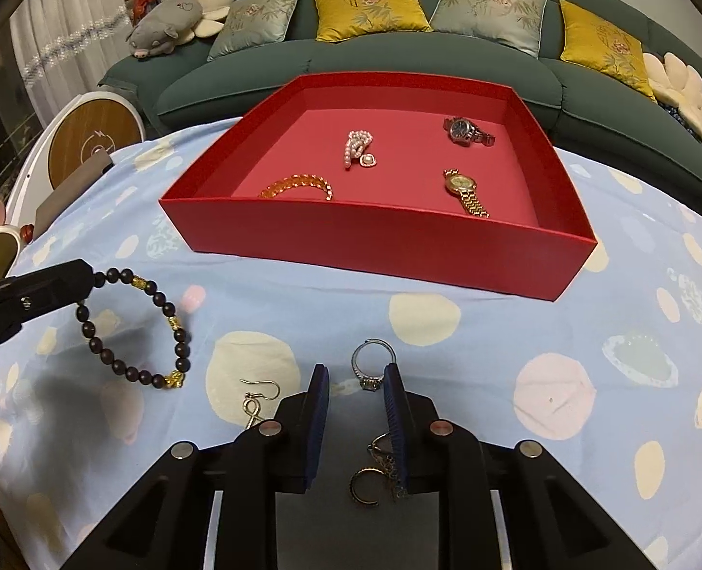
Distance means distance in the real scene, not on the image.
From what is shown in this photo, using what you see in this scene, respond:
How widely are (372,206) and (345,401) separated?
0.085 metres

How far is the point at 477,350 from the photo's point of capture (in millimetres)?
129

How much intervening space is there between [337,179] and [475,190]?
10.3 centimetres

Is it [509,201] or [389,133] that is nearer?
[509,201]

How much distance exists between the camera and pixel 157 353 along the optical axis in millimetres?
147

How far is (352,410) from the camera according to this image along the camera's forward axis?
120mm

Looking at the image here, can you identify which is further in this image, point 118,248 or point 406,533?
point 118,248

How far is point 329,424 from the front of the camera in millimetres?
118

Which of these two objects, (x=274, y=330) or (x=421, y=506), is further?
(x=274, y=330)

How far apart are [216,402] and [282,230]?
3.69 inches

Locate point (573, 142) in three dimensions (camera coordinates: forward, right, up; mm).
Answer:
(592, 629, 414)

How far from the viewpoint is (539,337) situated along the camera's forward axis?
12.7cm

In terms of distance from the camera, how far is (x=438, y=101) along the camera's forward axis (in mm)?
267

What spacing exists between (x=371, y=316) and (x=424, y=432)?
0.077 metres

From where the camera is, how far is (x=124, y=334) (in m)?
0.157

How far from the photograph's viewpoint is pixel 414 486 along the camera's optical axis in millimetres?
62

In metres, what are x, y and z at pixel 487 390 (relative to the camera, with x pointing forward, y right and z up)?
(0.117, 0.061, -0.047)

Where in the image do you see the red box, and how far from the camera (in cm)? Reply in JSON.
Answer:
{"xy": [379, 242], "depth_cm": 13.9}
